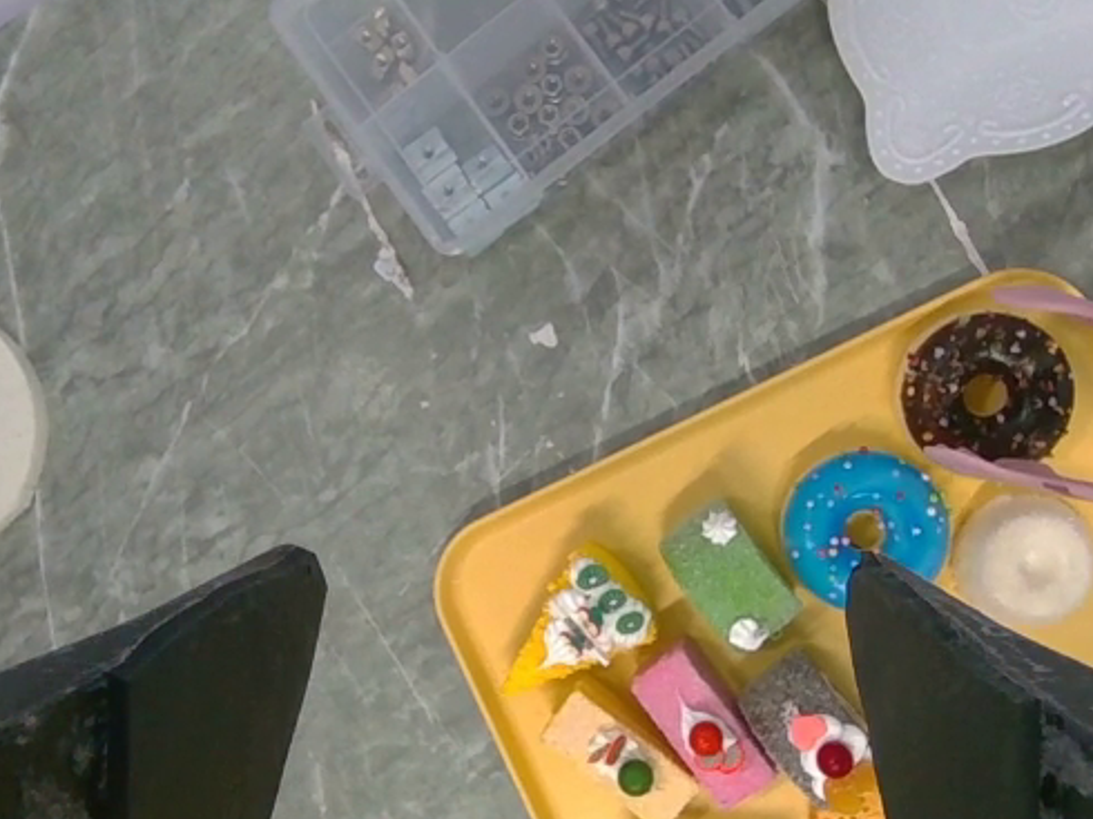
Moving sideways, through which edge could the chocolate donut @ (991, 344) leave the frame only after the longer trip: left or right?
Left.
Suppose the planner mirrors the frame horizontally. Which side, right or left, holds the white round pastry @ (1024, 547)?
Left.
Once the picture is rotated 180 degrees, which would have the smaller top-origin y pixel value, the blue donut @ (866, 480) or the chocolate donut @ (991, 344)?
The blue donut.
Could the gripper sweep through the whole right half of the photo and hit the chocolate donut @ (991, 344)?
Yes.
